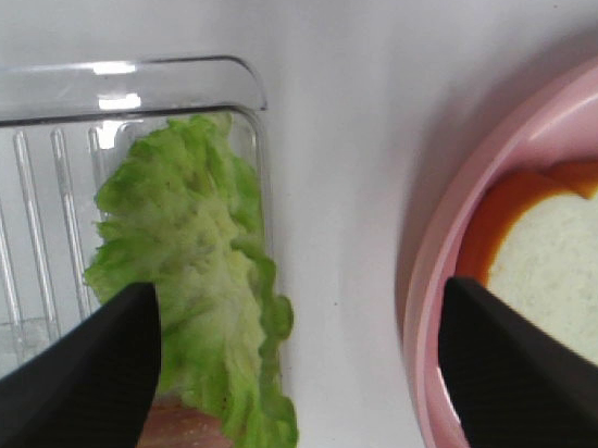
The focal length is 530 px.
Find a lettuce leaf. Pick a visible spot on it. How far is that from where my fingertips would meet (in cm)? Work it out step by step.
Where the fingertips would meet: pixel (297, 318), depth ≈ 12.1 cm
Lettuce leaf: pixel (183, 228), depth ≈ 17.0 cm
Ahead = object depth - fingertip depth = 17.0 - 12.1 = 4.9 cm
Right of the fingertips ≈ -3.6 cm
Down from the fingertips ≈ -1.5 cm
Distance = √(ahead² + right² + down²) = √(4.9² + (-3.6)² + (-1.5)²) = 6.3 cm
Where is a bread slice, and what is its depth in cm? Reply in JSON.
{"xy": [555, 239], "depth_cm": 18.4}
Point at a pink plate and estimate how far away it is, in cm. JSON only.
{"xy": [590, 113], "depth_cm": 19.5}
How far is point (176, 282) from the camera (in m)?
0.177
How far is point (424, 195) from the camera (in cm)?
19.7
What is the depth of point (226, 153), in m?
0.126
